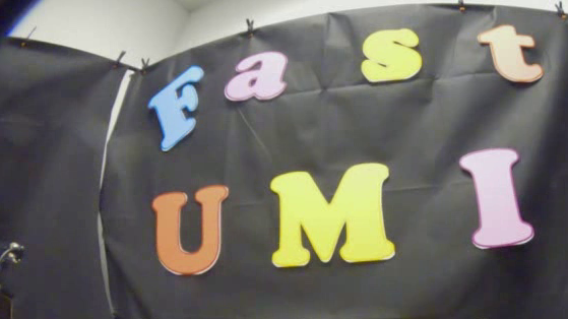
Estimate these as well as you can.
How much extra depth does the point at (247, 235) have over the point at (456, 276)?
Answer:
It's 30.0 centimeters farther away.
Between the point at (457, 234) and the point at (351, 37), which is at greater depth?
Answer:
Probably the point at (351, 37).
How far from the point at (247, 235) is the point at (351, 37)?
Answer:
Straight line: 83.3 centimeters.
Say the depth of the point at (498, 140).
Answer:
Depth: 76.5 centimeters.
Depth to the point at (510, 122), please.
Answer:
Approximately 76.9 centimeters.
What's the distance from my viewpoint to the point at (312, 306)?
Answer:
Somewhere near 80.7 centimeters.
